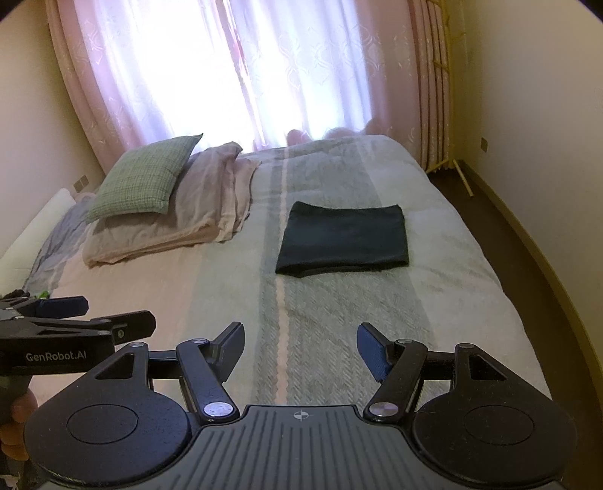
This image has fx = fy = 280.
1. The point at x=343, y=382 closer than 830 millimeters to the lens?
yes
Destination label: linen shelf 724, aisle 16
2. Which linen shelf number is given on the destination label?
Linen shelf 724.
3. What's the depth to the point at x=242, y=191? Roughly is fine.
927 millimeters
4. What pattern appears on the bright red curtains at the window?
The curtains are pale pink, not bright red.
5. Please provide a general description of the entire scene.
The photo shows a bedroom with a bed covered in muted stripes, on which a dark folded cloth and several pillows lie. Light enters through a curtained window behind the bed, and a strip of dark floor runs along the right wall. A black gripper occupies the foreground, and a few fingers are visible at the left edge.
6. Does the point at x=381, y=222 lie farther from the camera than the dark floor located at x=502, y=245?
no
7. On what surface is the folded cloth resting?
The folded cloth is resting on a bed with a striped cover.
